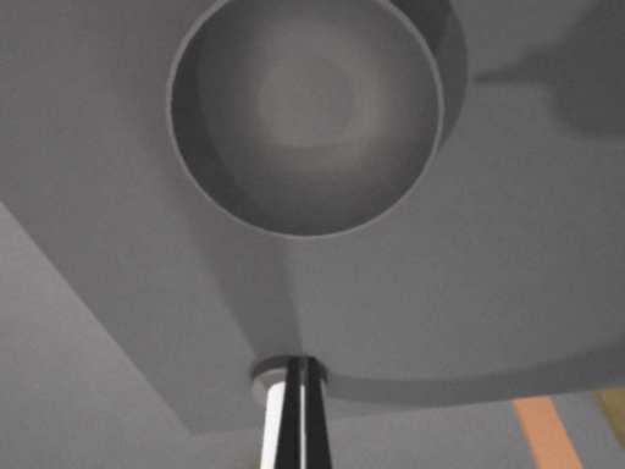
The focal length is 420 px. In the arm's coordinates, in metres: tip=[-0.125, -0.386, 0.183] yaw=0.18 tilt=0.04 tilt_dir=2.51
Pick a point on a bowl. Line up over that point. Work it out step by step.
Bowl: pixel (304, 112)
Spot straight below the gripper: (310, 111)
Offset right in the image: about -0.004 m
Offset up in the image: about -0.001 m
Image right, in the arm's axes = (cos(yaw), sin(yaw)) = (cos(0.18), sin(0.18)) = (0.984, 0.179)
Image up, in the arm's axes = (-sin(yaw), cos(yaw)) = (-0.179, 0.984)
Move = offset right * image right + offset up * image up = -0.004 * (0.984, 0.179) + (-0.001) * (-0.179, 0.984) = (-0.004, -0.002) m
New position = tip + move = (-0.125, -0.386) + (-0.004, -0.002) = (-0.129, -0.388) m
Distance to move = sqrt((-0.004)^2 + (-0.002)^2) = 0.004 m
Lined up before moving (within 0.02 m)? 0.004 < 0.02, so yes
